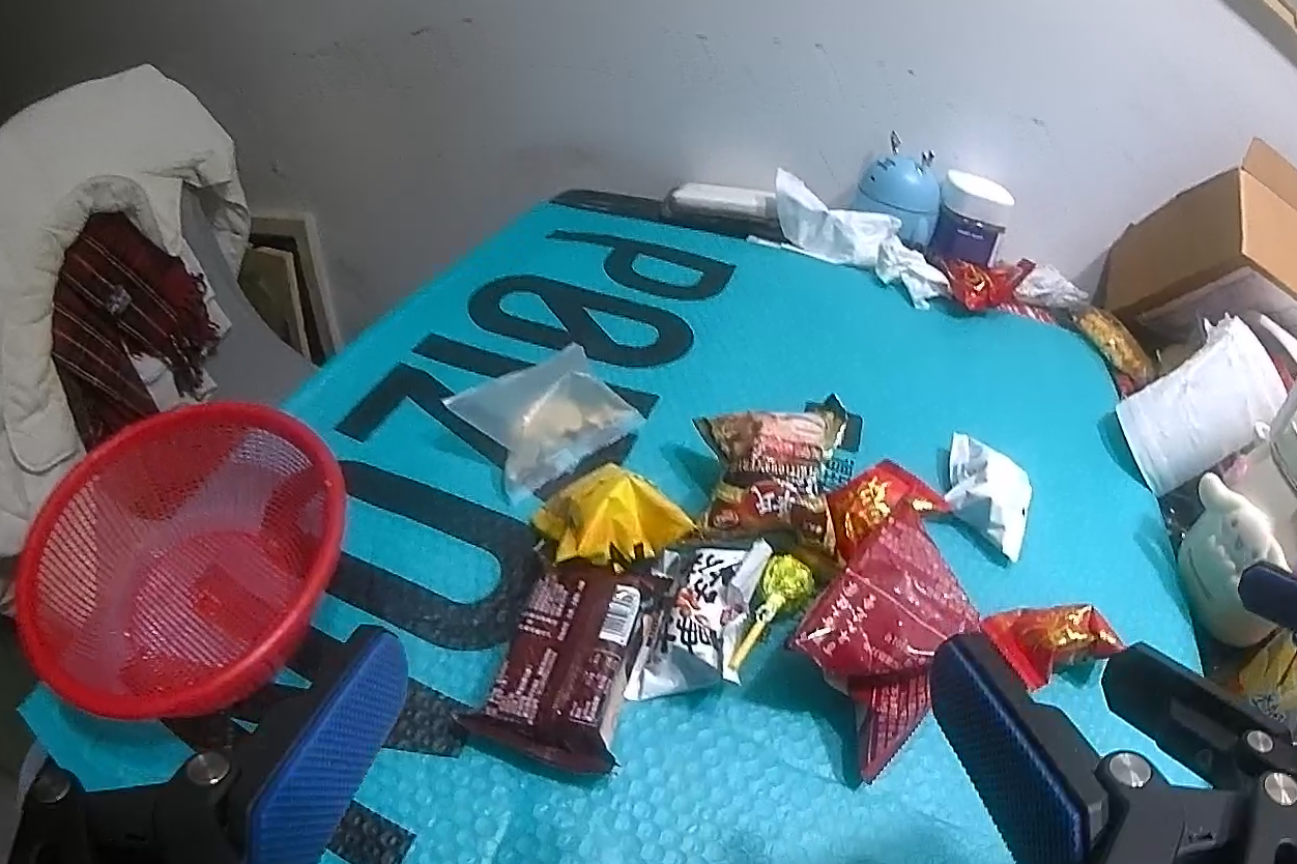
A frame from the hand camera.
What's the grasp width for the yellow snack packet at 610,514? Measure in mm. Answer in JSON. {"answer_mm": 53}
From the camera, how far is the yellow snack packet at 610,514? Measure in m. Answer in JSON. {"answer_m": 0.273}
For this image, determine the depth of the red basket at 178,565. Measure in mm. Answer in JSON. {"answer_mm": 265}
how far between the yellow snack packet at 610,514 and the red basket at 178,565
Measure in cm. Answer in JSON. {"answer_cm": 23.9}
